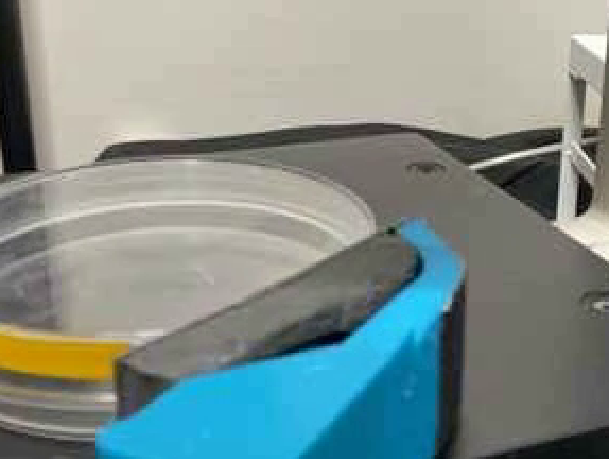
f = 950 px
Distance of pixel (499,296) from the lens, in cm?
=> 21.5 cm
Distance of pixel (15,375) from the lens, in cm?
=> 16.5 cm
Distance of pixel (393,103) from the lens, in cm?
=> 97.1 cm
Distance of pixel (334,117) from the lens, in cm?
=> 97.5 cm
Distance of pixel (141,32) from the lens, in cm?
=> 93.9 cm
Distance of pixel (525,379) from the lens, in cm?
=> 18.3 cm
